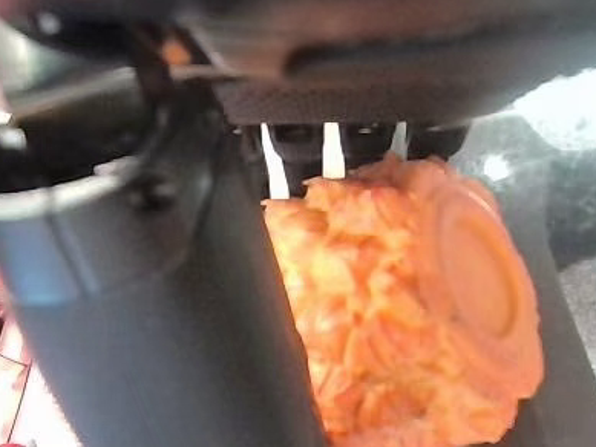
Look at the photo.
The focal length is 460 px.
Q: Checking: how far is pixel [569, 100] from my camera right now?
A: 14.7 cm
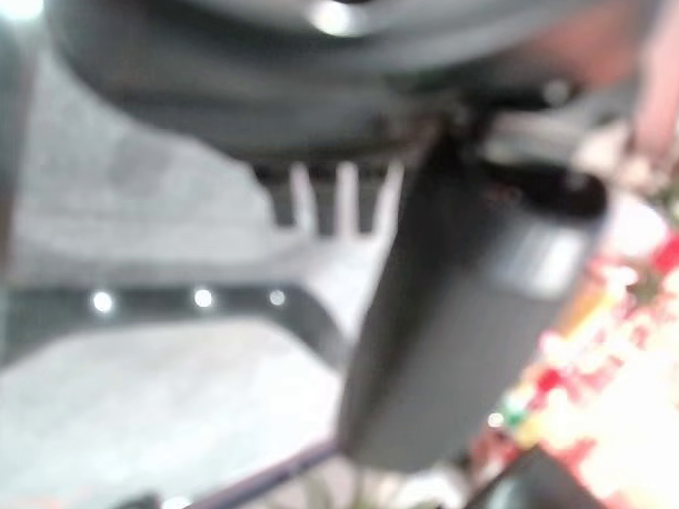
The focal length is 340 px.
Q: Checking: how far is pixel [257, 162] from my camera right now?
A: 8.8 cm
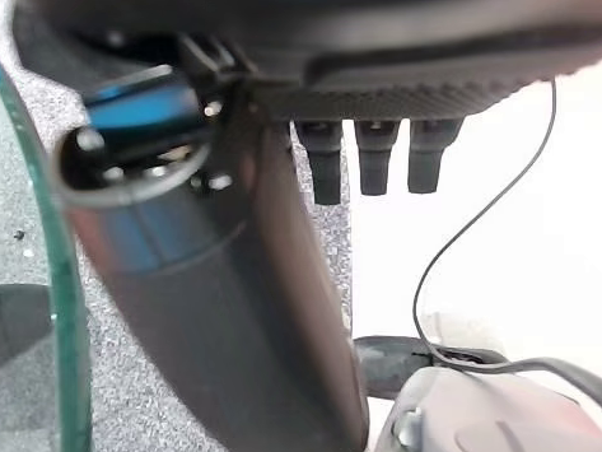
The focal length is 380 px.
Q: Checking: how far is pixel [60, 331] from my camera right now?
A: 13.8 cm
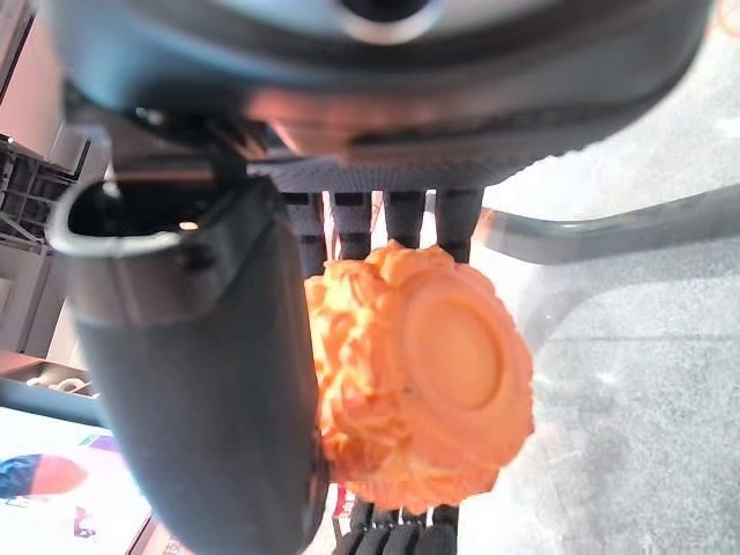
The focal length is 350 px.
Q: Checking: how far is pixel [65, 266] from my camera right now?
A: 3.6 cm
